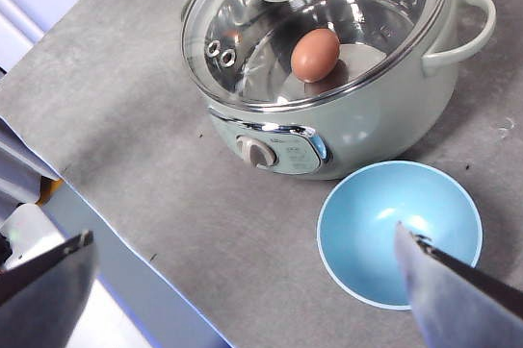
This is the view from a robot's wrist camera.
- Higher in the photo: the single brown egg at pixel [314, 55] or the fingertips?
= the single brown egg at pixel [314, 55]
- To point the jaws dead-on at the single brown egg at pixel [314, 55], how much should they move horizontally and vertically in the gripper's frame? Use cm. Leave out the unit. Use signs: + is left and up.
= (-6, 1)
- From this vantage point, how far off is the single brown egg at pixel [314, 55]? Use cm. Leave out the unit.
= 42
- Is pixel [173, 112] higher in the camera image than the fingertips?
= yes
